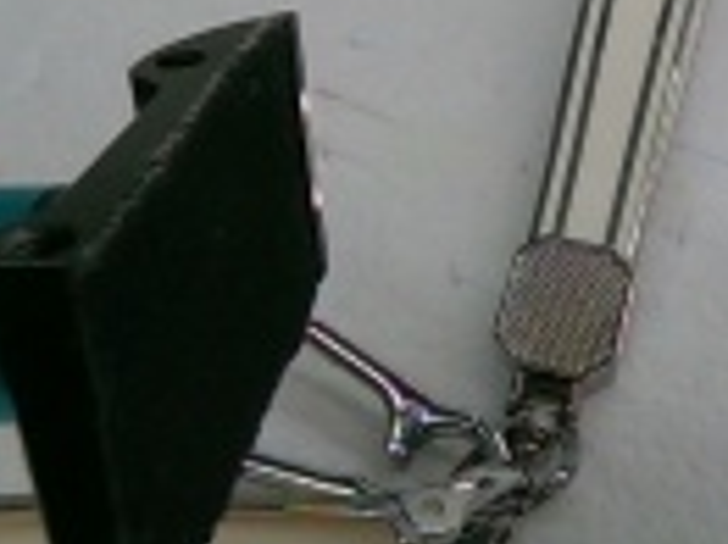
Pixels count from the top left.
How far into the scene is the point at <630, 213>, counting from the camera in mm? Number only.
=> 162
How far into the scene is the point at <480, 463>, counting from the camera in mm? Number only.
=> 149
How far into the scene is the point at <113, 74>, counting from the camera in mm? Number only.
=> 195
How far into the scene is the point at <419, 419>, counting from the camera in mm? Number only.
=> 156
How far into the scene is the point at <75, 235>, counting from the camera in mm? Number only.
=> 79
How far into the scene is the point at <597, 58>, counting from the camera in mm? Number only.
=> 176
